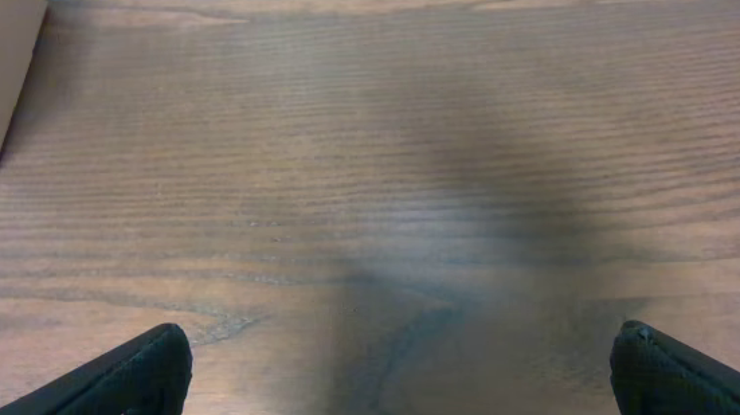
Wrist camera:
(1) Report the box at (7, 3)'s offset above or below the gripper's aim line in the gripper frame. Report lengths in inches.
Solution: up 2.8
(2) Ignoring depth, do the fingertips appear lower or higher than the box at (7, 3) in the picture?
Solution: lower
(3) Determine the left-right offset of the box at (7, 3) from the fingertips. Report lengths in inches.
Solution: left 8.7
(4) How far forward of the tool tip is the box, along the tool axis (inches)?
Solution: 7.6
